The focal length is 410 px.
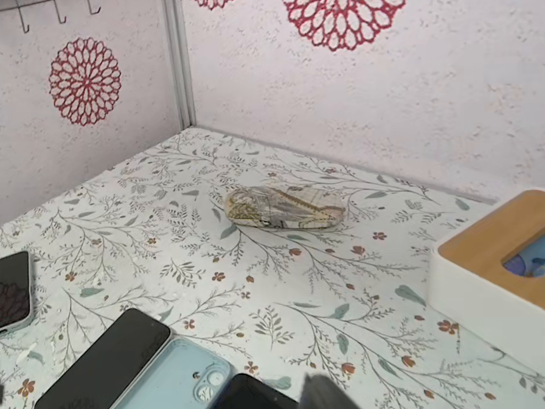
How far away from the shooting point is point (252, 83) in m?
0.844

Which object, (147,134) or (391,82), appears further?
(147,134)

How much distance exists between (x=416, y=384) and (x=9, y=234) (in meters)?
0.590

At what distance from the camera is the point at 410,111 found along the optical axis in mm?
698

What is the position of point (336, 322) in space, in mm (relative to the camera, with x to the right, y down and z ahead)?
(57, 112, 472)

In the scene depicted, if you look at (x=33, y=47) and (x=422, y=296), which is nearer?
(x=422, y=296)

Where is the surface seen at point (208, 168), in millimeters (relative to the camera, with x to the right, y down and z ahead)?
(-121, -64, 762)

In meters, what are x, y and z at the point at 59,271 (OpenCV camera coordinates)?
(-0.299, 0.092, 0.531)

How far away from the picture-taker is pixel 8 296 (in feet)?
1.563

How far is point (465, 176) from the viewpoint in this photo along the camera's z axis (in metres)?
0.698

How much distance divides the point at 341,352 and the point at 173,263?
0.745 feet

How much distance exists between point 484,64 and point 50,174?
2.398ft

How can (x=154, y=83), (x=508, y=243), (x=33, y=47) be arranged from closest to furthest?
(x=508, y=243) < (x=33, y=47) < (x=154, y=83)

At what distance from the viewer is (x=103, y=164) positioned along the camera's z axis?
0.849m

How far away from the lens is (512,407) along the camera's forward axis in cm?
40.7

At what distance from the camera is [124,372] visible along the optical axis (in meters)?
0.402

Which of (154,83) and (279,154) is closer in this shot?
(279,154)

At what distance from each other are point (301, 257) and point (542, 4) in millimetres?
384

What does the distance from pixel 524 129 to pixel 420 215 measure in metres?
0.161

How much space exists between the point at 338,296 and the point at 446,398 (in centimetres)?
12.7

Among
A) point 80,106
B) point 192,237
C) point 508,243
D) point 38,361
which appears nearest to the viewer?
point 38,361

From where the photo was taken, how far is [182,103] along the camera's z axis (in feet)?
3.162

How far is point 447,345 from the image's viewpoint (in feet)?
1.486
